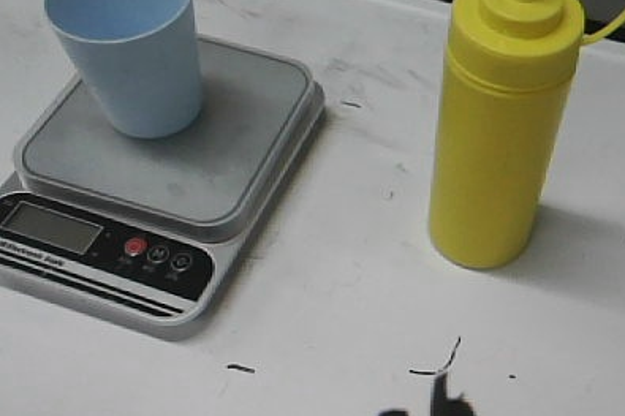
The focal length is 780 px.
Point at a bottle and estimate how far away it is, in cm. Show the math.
Position in the image: (518, 22)
Opposite edges: (442, 89), (563, 108)
Span in pixels = sqrt((563 - 442)**2 + (108 - 89)**2) = 122 px
Real span ~ 5.7 cm
Depth = focal length * real span / span in pixels = 780 * 5.7 / 122 = 36.4 cm
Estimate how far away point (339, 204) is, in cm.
49.1
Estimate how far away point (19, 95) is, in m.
0.532
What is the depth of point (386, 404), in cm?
41.3
